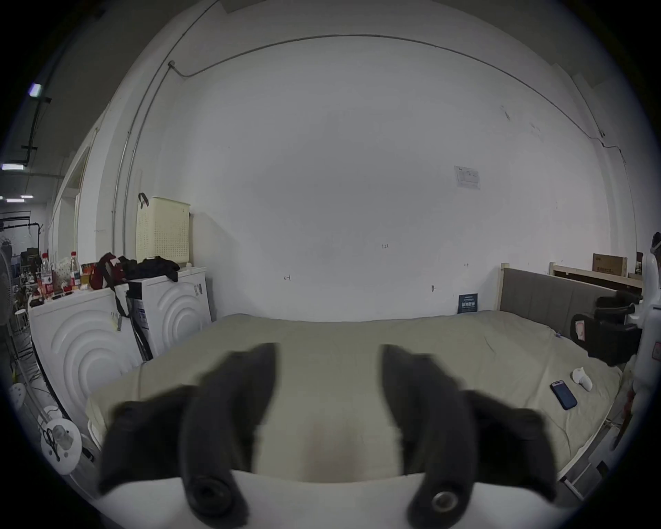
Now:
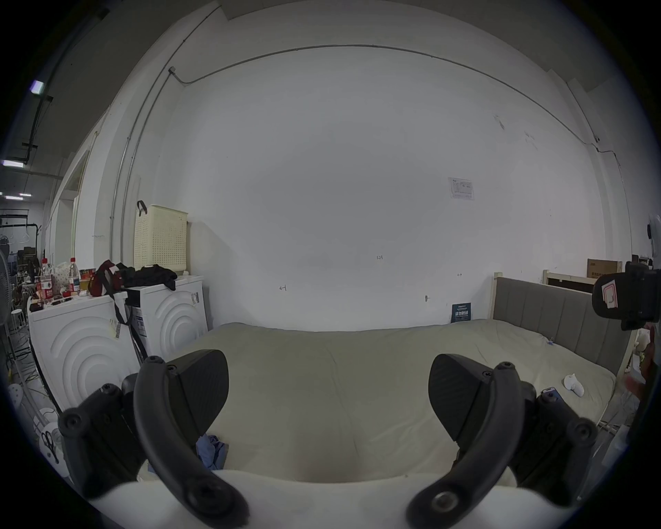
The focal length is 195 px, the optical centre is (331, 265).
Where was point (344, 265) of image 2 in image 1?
[349, 254]
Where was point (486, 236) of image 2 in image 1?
[493, 226]
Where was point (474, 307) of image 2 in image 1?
[481, 298]
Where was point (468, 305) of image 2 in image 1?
[475, 296]
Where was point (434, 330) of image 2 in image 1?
[441, 321]
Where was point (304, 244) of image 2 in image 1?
[308, 233]
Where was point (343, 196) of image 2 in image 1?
[348, 184]
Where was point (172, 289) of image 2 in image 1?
[175, 281]
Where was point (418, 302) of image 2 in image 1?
[424, 292]
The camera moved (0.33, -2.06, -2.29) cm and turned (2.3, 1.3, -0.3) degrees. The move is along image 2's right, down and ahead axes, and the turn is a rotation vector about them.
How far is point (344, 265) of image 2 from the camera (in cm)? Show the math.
In image 1: (349, 254)
Lens distortion: small
Corrected for the turn = (349, 254) rotated by (-2.3, -1.3, 0.3) degrees = (345, 262)
Parallax in y = 262 - 265 = -3 px, too small to triangulate
Depth ≈ 125.0 cm
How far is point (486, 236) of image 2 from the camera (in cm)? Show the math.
In image 1: (493, 226)
Lens distortion: too large to triangulate
Depth ≈ 118.2 cm
